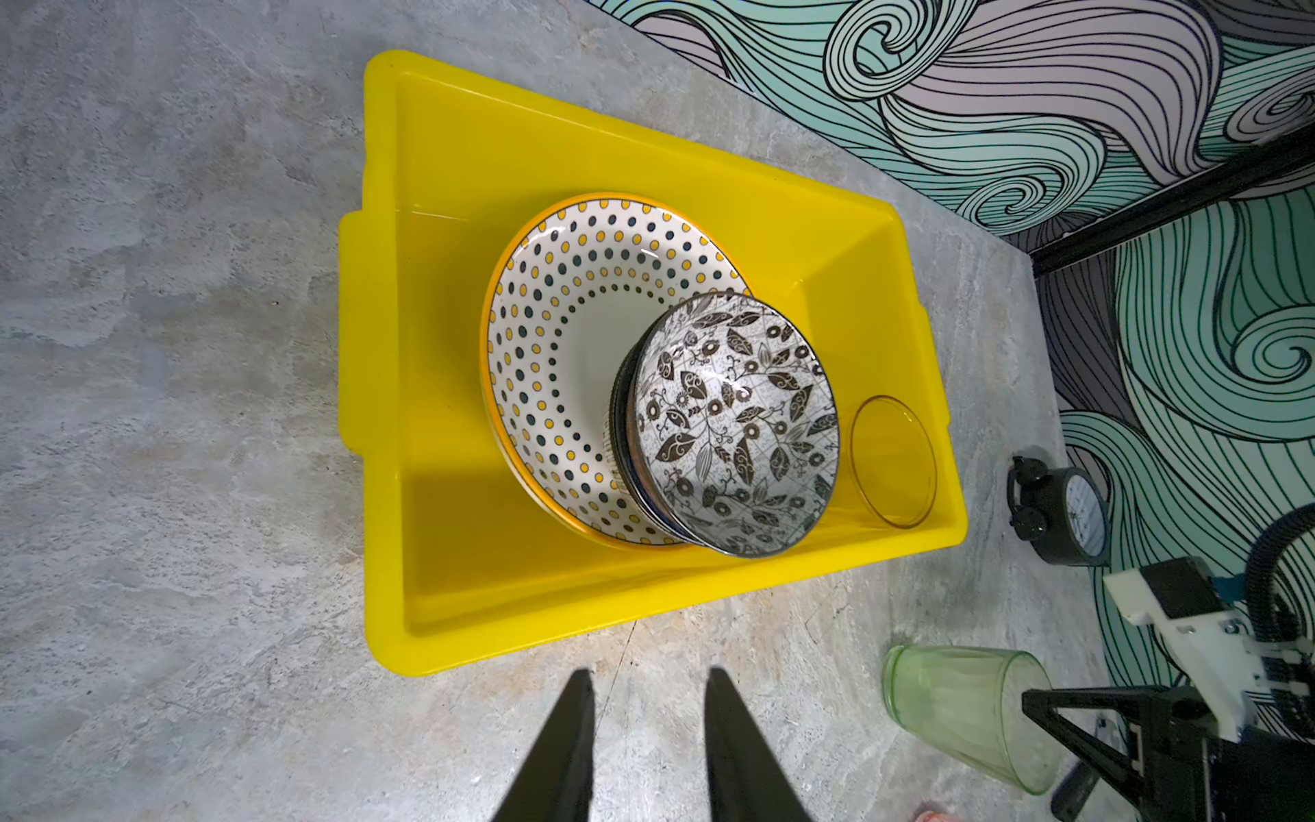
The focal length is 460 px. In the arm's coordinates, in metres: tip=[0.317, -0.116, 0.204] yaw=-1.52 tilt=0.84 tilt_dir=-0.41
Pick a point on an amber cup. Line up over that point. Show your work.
Amber cup: pixel (892, 464)
Going straight down, the gripper lands at: (529, 627)
Offset right in the picture ≈ 0.286 m
Offset up in the picture ≈ 0.088 m
Picture right, in the arm's axes = (cos(yaw), sin(yaw)) = (cos(-1.52), sin(-1.52)) = (0.051, -0.999)
Picture up, in the arm's axes = (-sin(yaw), cos(yaw)) = (0.999, 0.051)
Move = offset right × picture right + offset up × picture up = 0.286 × (0.051, -0.999) + 0.088 × (0.999, 0.051) = (0.102, -0.281) m
Target = tip + move = (0.317, -0.116) + (0.102, -0.281) = (0.419, -0.397) m
Distance to move = √(0.102² + (-0.281)²) = 0.299 m
Lined up already (within 0.02 m)? 0.299 ≥ 0.02, so no
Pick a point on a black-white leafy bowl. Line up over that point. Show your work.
Black-white leafy bowl: pixel (734, 419)
Going straight down, the gripper lands at: (529, 627)
Offset right in the picture ≈ 0.114 m
Offset up in the picture ≈ 0.094 m
Picture right, in the arm's axes = (cos(yaw), sin(yaw)) = (cos(-1.52), sin(-1.52)) = (0.051, -0.999)
Picture up, in the arm's axes = (-sin(yaw), cos(yaw)) = (0.999, 0.051)
Move = offset right × picture right + offset up × picture up = 0.114 × (0.051, -0.999) + 0.094 × (0.999, 0.051) = (0.100, -0.109) m
Target = tip + move = (0.317, -0.116) + (0.100, -0.109) = (0.417, -0.225) m
Distance to move = √(0.100² + (-0.109)²) = 0.148 m
Lined up already (within 0.02 m)? 0.148 ≥ 0.02, so no
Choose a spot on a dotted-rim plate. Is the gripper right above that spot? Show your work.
Dotted-rim plate: pixel (556, 340)
Going straight down, the gripper lands at: (529, 627)
Offset right in the picture ≈ 0.021 m
Offset up in the picture ≈ 0.141 m
Picture right, in the arm's axes = (cos(yaw), sin(yaw)) = (cos(-1.52), sin(-1.52)) = (0.051, -0.999)
Picture up, in the arm's axes = (-sin(yaw), cos(yaw)) = (0.999, 0.051)
Move = offset right × picture right + offset up × picture up = 0.021 × (0.051, -0.999) + 0.141 × (0.999, 0.051) = (0.142, -0.014) m
Target = tip + move = (0.317, -0.116) + (0.142, -0.014) = (0.459, -0.130) m
Distance to move = √(0.142² + (-0.014)²) = 0.143 m
Lined up (within 0.02 m)? 0.143 ≥ 0.02, so no
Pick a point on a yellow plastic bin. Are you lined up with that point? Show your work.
Yellow plastic bin: pixel (440, 142)
Going straight down, the gripper lands at: (529, 627)
Offset right in the picture ≈ -0.052 m
Offset up in the picture ≈ 0.217 m
Picture right, in the arm's axes = (cos(yaw), sin(yaw)) = (cos(-1.52), sin(-1.52)) = (0.051, -0.999)
Picture up, in the arm's axes = (-sin(yaw), cos(yaw)) = (0.999, 0.051)
Move = offset right × picture right + offset up × picture up = -0.052 × (0.051, -0.999) + 0.217 × (0.999, 0.051) = (0.214, 0.063) m
Target = tip + move = (0.317, -0.116) + (0.214, 0.063) = (0.531, -0.053) m
Distance to move = √(0.214² + 0.063²) = 0.223 m
Lined up (within 0.02 m)? 0.223 ≥ 0.02, so no
